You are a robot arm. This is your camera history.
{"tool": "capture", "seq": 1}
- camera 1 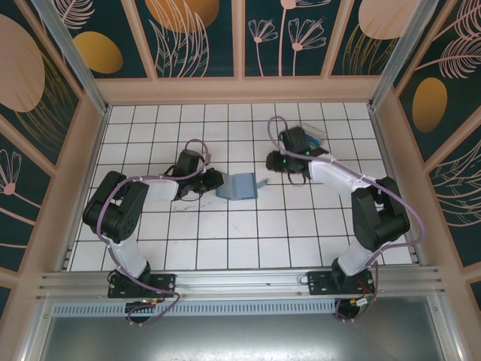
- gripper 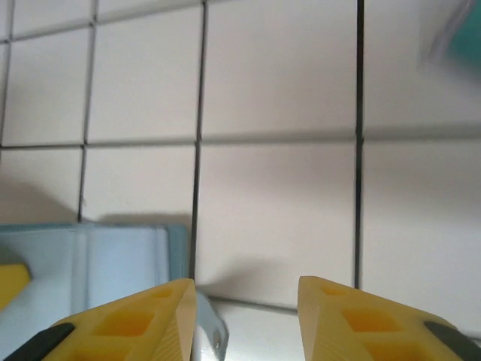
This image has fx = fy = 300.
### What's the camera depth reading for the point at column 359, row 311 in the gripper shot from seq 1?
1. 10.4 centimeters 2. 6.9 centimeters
2.

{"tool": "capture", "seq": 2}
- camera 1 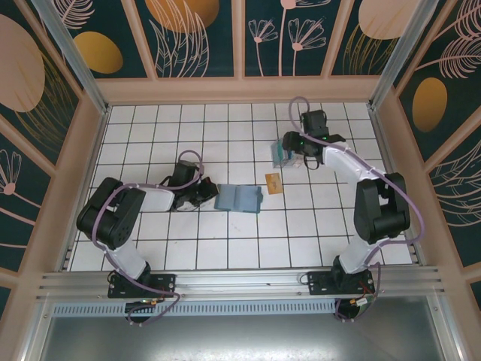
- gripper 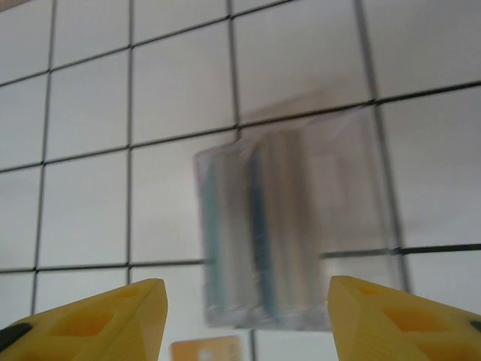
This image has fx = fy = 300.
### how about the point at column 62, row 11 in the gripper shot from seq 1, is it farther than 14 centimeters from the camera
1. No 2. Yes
2.

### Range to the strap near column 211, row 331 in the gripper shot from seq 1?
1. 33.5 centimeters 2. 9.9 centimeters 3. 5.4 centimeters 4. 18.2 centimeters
4.

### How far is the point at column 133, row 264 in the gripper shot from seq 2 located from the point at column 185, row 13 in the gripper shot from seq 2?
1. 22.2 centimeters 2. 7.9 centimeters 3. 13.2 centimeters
1.

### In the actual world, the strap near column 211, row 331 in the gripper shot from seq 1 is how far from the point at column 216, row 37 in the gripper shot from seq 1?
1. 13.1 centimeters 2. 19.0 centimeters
2.

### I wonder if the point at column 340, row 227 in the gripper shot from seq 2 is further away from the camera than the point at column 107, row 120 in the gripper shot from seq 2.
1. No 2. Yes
1.

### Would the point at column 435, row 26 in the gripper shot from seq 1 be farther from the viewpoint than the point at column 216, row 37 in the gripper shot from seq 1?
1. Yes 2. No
2.

